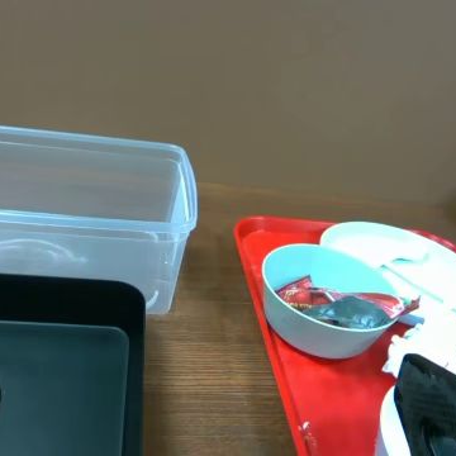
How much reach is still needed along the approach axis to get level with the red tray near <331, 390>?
0.156 meters
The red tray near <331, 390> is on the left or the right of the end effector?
Right
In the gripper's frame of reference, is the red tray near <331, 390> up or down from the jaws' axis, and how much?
Down: 0.175 meters
